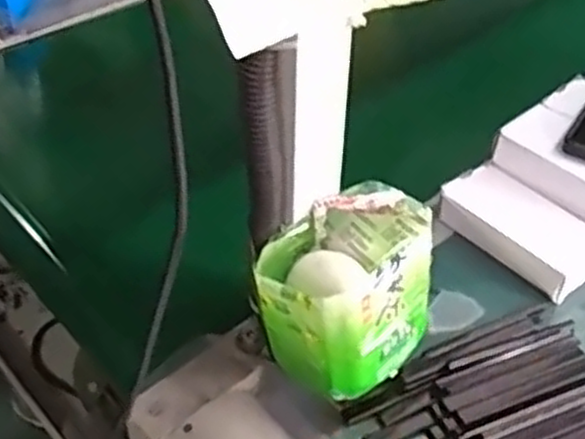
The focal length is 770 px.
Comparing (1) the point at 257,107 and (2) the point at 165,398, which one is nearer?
(1) the point at 257,107

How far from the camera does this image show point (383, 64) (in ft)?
6.631

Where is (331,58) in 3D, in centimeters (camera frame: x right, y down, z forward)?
(2.1, -8.8, 42.0)

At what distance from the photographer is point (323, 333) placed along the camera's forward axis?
17.55 inches

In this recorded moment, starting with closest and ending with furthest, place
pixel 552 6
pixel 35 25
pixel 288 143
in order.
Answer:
pixel 288 143 → pixel 35 25 → pixel 552 6

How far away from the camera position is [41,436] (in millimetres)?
1313

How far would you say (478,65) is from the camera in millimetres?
2062

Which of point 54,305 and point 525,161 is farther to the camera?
point 54,305

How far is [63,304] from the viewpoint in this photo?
1079mm

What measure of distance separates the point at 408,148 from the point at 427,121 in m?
0.110

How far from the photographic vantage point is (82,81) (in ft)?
3.288

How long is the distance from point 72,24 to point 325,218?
2.041ft

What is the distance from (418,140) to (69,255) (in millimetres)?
1301

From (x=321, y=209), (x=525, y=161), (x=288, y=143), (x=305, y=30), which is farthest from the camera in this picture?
(x=525, y=161)

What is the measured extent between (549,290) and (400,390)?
0.502 ft

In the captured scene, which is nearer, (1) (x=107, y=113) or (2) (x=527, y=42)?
(1) (x=107, y=113)

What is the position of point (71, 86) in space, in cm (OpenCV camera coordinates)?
(-29.1, -17.5, 99.7)

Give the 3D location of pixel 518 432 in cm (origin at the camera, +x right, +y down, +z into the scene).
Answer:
(14.5, 13.7, 50.0)

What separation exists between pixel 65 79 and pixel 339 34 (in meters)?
0.663

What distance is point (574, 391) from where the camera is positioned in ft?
1.708

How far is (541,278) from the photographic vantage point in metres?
0.602

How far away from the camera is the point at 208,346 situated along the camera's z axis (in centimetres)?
56.1

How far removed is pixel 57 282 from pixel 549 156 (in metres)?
0.703
